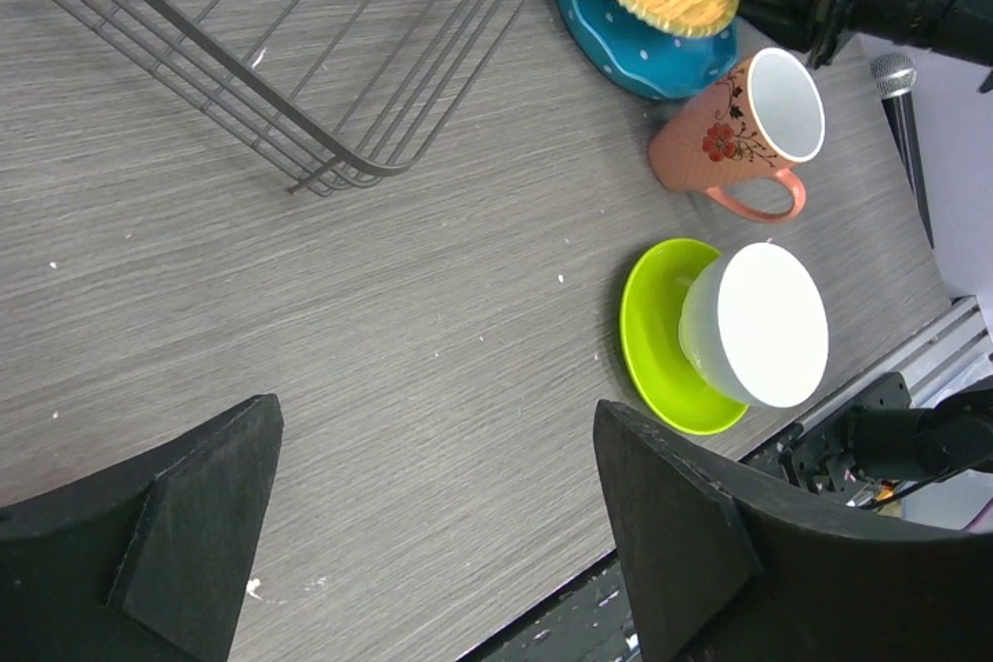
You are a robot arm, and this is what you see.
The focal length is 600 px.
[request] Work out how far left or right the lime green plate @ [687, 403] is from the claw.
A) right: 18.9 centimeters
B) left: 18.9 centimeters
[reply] A
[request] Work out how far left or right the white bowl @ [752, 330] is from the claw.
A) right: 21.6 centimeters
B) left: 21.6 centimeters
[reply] A
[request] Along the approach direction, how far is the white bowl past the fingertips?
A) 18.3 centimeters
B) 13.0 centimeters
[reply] A
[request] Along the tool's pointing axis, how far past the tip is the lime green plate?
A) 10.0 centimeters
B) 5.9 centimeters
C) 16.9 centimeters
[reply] C
